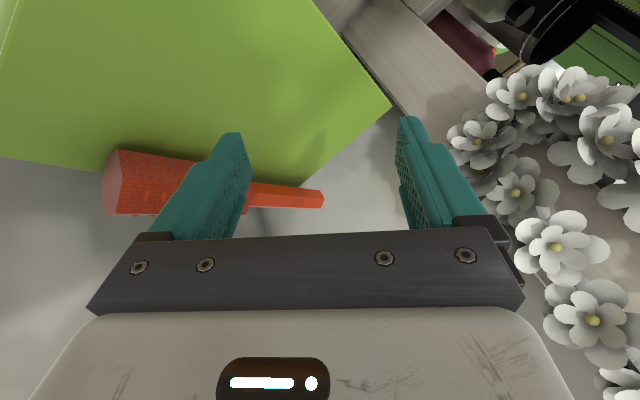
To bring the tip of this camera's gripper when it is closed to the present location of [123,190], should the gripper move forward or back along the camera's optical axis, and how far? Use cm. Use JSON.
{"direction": "forward", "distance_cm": 3.7}

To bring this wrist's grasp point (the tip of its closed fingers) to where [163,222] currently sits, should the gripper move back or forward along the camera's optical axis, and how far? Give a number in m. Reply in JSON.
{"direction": "back", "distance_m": 0.056}

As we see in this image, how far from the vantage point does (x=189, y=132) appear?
0.730 feet

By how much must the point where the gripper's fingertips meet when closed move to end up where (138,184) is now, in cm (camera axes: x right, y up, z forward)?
(-13.0, -1.8, 4.2)

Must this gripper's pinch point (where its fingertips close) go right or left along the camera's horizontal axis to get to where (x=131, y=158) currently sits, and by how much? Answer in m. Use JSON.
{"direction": "left", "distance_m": 0.139}

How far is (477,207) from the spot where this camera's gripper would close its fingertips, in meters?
0.089

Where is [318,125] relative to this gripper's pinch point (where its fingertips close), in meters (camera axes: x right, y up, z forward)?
(-0.001, 0.050, 0.137)

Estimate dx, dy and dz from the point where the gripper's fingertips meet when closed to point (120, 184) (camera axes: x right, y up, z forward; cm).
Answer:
(-13.8, -1.9, 3.6)

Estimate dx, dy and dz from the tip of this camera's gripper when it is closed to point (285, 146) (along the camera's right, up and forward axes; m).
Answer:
(-0.037, 0.029, 0.142)

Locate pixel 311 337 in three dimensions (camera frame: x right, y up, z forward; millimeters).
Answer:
(-2, -25, 50)

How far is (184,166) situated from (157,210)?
0.042 m

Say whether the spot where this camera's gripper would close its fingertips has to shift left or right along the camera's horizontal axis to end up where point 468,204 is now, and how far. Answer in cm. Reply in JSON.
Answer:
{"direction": "right", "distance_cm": 4.7}

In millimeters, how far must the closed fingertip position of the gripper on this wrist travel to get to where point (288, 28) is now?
99

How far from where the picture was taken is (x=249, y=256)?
2.63 inches

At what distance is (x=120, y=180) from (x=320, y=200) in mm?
233

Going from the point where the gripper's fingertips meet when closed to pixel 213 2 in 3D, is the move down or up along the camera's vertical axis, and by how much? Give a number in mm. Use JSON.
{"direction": "up", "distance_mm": 84}

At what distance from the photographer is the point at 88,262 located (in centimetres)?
27.4

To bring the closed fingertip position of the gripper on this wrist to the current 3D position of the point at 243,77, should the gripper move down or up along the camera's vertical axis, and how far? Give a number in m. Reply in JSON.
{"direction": "up", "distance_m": 0.063}

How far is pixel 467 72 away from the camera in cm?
31.3
